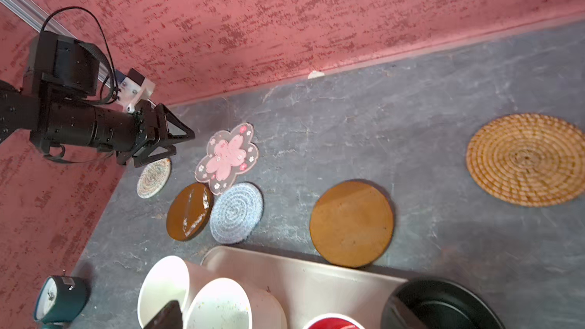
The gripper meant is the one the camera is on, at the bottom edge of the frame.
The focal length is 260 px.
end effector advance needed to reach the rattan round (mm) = 197
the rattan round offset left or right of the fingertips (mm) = 275 to the right
